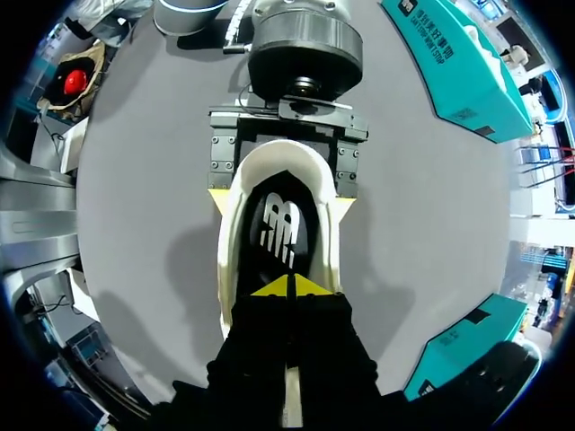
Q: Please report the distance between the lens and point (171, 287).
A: 18.4 centimetres.
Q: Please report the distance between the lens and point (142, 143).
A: 18.2 centimetres.
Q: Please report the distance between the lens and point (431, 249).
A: 21.3 centimetres.
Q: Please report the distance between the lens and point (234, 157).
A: 14.7 centimetres.
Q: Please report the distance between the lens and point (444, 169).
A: 21.7 centimetres.
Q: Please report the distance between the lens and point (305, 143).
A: 20.0 centimetres.
